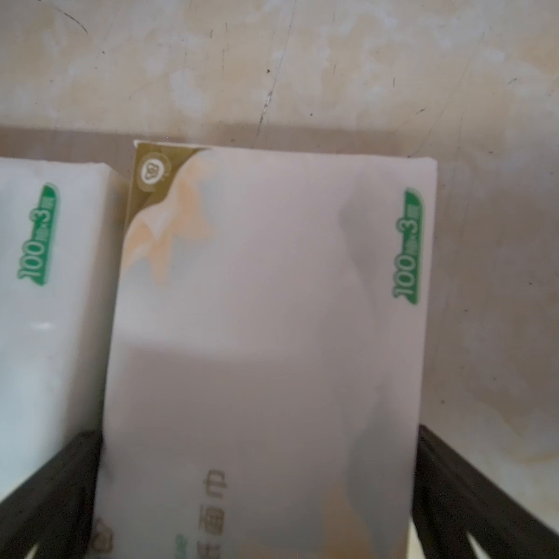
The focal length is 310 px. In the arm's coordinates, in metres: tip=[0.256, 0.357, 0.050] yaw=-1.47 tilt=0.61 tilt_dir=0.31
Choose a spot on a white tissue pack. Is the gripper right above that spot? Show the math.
White tissue pack: at (192, 484)
Spot straight below the gripper: (250, 453)
Error right in the picture ≈ -0.013 m
Error up in the picture ≈ -0.003 m
Picture right, in the arm's axes = (cos(yaw), sin(yaw)) = (cos(-1.47), sin(-1.47)) = (0.101, -0.995)
Picture up, in the arm's axes = (-sin(yaw), cos(yaw)) = (0.995, 0.101)
Move = error right × picture right + error up × picture up = -0.013 × (0.101, -0.995) + (-0.003) × (0.995, 0.101) = (-0.004, 0.013) m
Target = tip + move = (0.256, 0.357) + (-0.004, 0.013) = (0.252, 0.370) m
Length of the move = √((-0.004)² + 0.013²) = 0.014 m
Lined up (within 0.02 m)? 0.014 < 0.02, so yes
